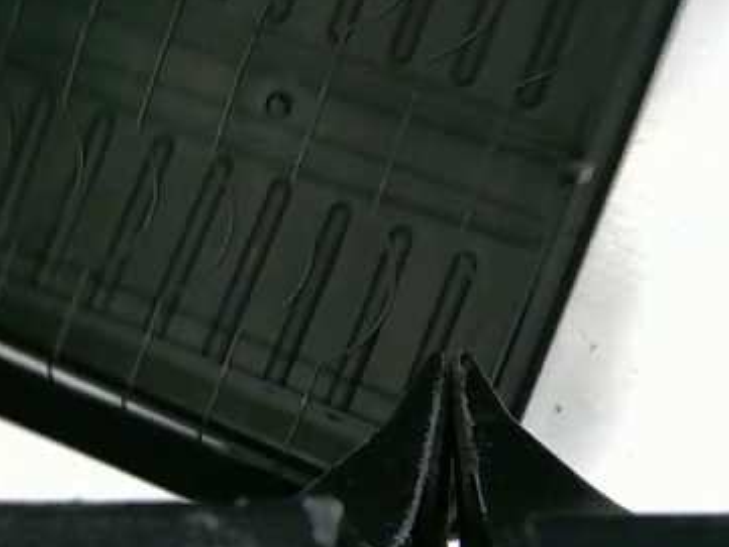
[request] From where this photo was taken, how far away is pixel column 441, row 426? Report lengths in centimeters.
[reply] 11.0 cm
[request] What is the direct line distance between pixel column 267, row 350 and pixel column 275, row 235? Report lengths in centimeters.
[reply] 5.1 cm
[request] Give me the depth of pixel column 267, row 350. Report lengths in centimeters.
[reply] 35.6 cm
